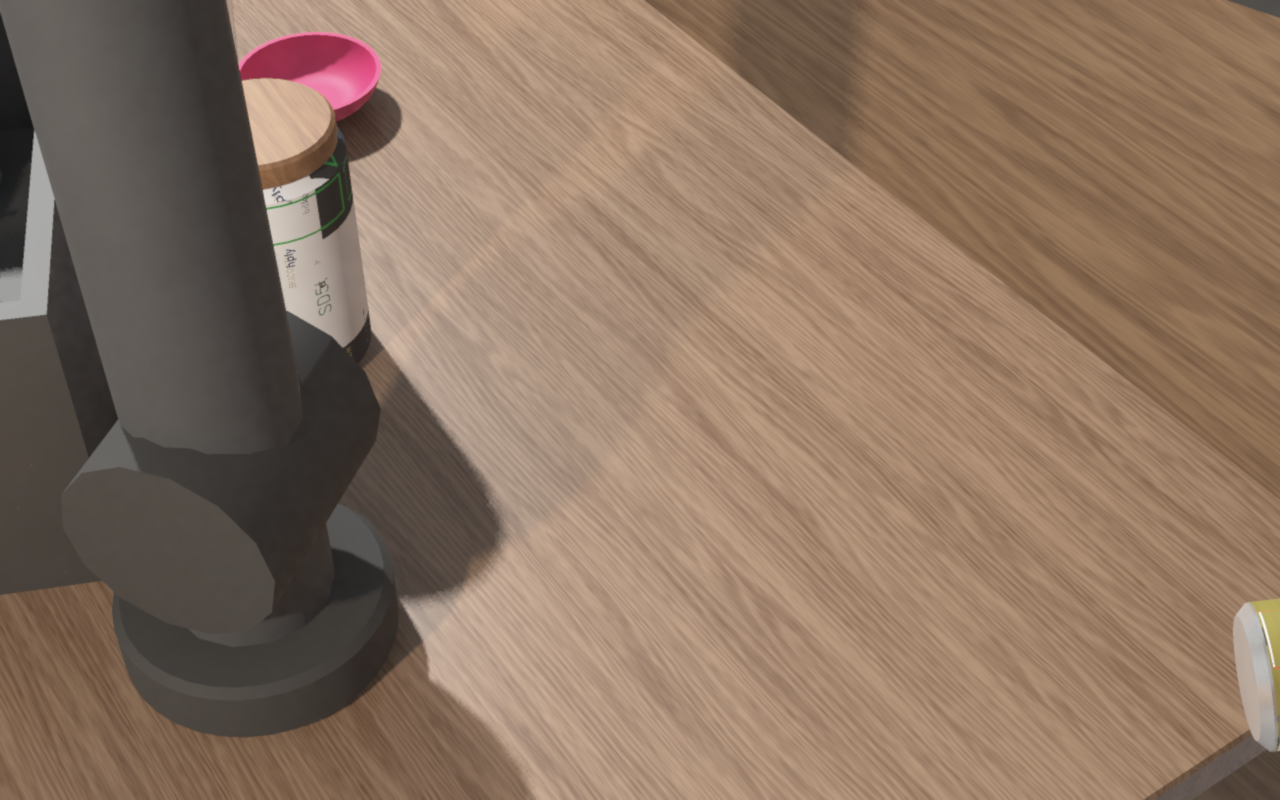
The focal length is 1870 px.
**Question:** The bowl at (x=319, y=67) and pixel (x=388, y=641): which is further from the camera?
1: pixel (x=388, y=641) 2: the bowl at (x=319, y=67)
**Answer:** 2: the bowl at (x=319, y=67)

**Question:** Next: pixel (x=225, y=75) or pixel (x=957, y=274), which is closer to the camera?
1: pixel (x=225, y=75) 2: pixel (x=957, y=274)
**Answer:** 1: pixel (x=225, y=75)

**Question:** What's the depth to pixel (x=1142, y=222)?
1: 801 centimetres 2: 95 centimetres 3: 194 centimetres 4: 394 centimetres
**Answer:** 2: 95 centimetres

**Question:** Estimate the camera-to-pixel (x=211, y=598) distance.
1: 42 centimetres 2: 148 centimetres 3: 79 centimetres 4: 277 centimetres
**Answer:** 3: 79 centimetres

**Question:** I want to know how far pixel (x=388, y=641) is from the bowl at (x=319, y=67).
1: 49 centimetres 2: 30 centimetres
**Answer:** 1: 49 centimetres

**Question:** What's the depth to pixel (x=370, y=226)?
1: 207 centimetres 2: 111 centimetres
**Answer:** 2: 111 centimetres

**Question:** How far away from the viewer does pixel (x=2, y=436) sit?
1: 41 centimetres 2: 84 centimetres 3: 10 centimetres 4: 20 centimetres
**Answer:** 2: 84 centimetres

